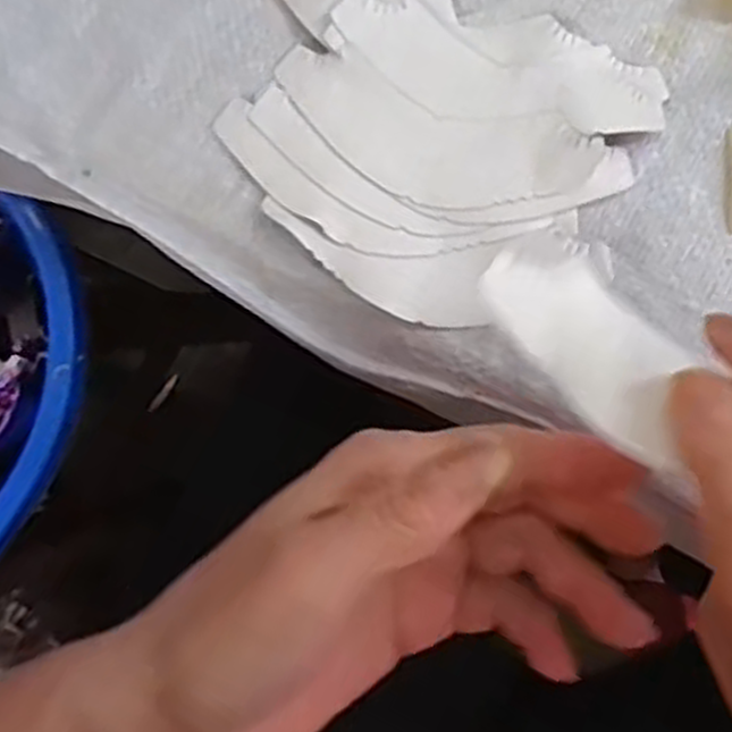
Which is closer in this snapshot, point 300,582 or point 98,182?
point 300,582

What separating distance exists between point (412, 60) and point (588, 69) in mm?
61

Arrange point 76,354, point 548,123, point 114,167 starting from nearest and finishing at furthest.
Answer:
1. point 548,123
2. point 114,167
3. point 76,354

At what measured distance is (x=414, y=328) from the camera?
1.002 feet

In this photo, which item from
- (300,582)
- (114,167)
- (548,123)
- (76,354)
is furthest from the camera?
(76,354)

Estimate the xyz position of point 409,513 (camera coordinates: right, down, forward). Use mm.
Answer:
(11, 32, 211)

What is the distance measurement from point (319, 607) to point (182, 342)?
0.695m

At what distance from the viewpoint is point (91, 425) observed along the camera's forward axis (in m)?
0.876

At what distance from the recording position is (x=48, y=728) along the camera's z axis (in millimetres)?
250

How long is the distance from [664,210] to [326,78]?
0.126 meters

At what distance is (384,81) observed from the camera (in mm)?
301

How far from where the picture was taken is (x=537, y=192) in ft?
0.958

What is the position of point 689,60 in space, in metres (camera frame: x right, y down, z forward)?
(0.114, -0.108, 0.291)

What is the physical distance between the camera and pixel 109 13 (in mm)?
326

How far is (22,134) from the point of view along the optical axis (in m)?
0.328

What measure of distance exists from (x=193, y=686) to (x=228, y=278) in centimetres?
14.5

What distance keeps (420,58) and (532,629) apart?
0.186 metres

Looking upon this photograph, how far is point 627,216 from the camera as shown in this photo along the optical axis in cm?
29.3

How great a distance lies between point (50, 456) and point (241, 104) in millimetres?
195

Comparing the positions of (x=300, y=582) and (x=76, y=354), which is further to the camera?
(x=76, y=354)

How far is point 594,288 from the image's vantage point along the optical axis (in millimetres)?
222

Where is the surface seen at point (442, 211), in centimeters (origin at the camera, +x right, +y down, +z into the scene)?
(2.6, -5.3, 30.0)

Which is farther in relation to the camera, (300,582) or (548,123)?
(548,123)
